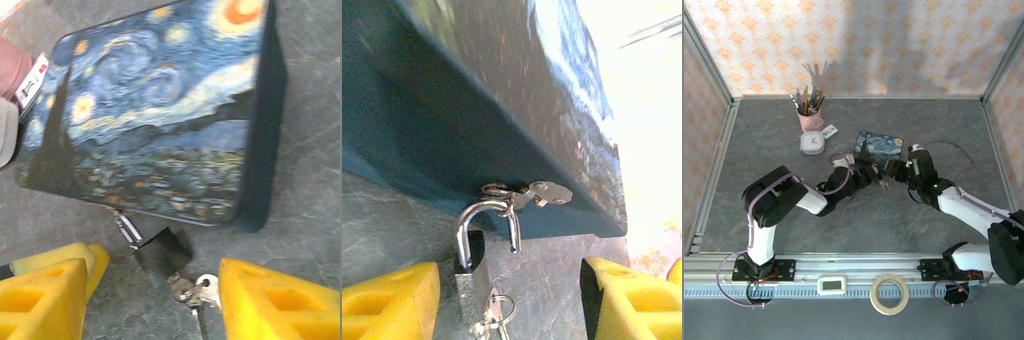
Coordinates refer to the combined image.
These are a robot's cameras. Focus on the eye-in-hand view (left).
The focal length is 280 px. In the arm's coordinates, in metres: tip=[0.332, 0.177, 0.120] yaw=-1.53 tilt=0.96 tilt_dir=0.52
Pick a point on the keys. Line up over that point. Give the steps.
Keys: pixel (195, 289)
Going straight down, the gripper lands at: (243, 271)
Offset right in the picture ≈ -0.033 m
Offset up in the picture ≈ -0.012 m
Picture right, in the arm's axes = (cos(yaw), sin(yaw)) = (cos(-1.53), sin(-1.53)) = (0.041, -0.999)
Picture up, in the arm's axes = (-sin(yaw), cos(yaw)) = (0.999, 0.041)
Move = offset right · picture right + offset up · picture up = -0.033 · (0.041, -0.999) + (-0.012) · (0.999, 0.041) = (-0.013, 0.032) m
Target = tip + move = (0.332, 0.177) + (-0.013, 0.032) = (0.319, 0.209) m
Length of the move = √((-0.013)² + 0.032²) = 0.035 m
Lined up already (within 0.02 m)? 0.035 ≥ 0.02, so no
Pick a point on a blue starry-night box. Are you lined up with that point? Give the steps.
Blue starry-night box: pixel (156, 113)
Going straight down, the gripper lands at: (243, 271)
Offset right in the picture ≈ -0.015 m
Offset up in the picture ≈ 0.080 m
Picture right, in the arm's axes = (cos(yaw), sin(yaw)) = (cos(-1.53), sin(-1.53)) = (0.041, -0.999)
Picture up, in the arm's axes = (-sin(yaw), cos(yaw)) = (0.999, 0.041)
Move = offset right · picture right + offset up · picture up = -0.015 · (0.041, -0.999) + 0.080 · (0.999, 0.041) = (0.079, 0.018) m
Target = tip + move = (0.332, 0.177) + (0.079, 0.018) = (0.411, 0.195) m
Length of the move = √(0.079² + 0.018²) = 0.081 m
Lined up (within 0.02 m)? 0.081 ≥ 0.02, so no
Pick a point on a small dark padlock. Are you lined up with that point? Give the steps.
Small dark padlock: pixel (164, 251)
Going straight down, the gripper lands at: (243, 271)
Offset right in the picture ≈ -0.044 m
Offset up in the picture ≈ 0.012 m
Picture right, in the arm's axes = (cos(yaw), sin(yaw)) = (cos(-1.53), sin(-1.53)) = (0.041, -0.999)
Picture up, in the arm's axes = (-sin(yaw), cos(yaw)) = (0.999, 0.041)
Move = offset right · picture right + offset up · picture up = -0.044 · (0.041, -0.999) + 0.012 · (0.999, 0.041) = (0.010, 0.044) m
Target = tip + move = (0.332, 0.177) + (0.010, 0.044) = (0.342, 0.221) m
Length of the move = √(0.010² + 0.044²) = 0.045 m
Lined up (within 0.02 m)? 0.045 ≥ 0.02, so no
